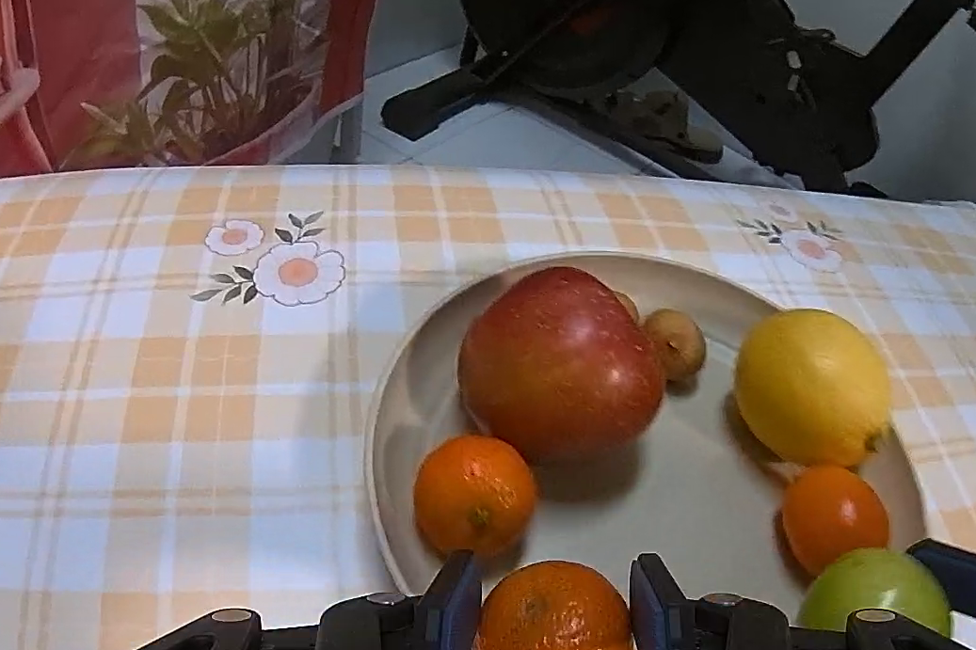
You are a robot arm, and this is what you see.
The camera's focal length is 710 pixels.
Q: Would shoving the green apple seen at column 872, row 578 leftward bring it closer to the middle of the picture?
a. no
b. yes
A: b
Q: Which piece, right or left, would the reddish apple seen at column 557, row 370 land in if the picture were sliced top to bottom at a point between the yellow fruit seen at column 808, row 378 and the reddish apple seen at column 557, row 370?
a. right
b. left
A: b
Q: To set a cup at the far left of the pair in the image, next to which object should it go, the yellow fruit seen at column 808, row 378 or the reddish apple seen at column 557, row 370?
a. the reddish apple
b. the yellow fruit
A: a
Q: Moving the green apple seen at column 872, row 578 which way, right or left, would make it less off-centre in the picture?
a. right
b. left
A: b
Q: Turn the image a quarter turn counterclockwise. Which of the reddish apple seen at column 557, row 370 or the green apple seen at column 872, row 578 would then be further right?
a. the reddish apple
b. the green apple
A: b
